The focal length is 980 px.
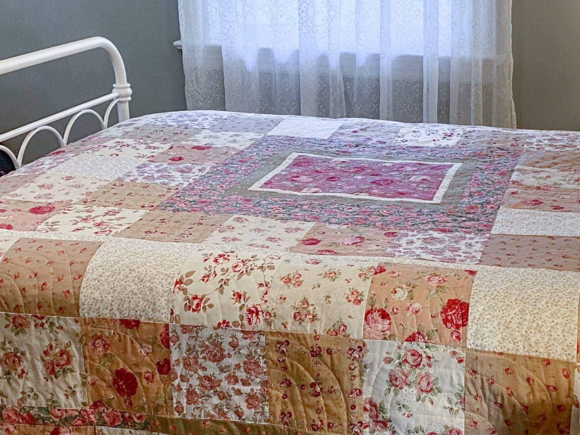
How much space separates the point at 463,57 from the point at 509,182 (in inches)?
63.1

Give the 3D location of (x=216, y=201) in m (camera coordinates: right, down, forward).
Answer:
(-0.17, -0.04, 2.23)

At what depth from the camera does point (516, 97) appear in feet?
12.9

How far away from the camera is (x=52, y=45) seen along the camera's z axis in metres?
4.48

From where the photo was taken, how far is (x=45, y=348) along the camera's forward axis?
1.85 m

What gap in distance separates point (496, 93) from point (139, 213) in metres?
2.06

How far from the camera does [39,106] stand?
4600 mm

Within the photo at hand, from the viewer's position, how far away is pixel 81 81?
4.49 metres

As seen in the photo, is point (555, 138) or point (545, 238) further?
point (555, 138)

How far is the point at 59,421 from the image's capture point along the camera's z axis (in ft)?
6.15

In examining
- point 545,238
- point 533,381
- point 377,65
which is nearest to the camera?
point 533,381

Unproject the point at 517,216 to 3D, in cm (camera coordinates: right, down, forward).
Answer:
(48, 0, 207)

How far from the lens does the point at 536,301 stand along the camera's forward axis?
1.66 meters

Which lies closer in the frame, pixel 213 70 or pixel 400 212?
pixel 400 212

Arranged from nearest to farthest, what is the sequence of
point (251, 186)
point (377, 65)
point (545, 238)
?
1. point (545, 238)
2. point (251, 186)
3. point (377, 65)

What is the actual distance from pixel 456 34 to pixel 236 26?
0.91m

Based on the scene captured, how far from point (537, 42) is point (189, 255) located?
241 cm

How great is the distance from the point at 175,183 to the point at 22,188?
36 centimetres

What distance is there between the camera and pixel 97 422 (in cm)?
186

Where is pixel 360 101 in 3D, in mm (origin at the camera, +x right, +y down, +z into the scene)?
(288, -473, 4041)

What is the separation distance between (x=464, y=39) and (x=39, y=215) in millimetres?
2181

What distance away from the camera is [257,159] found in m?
2.62
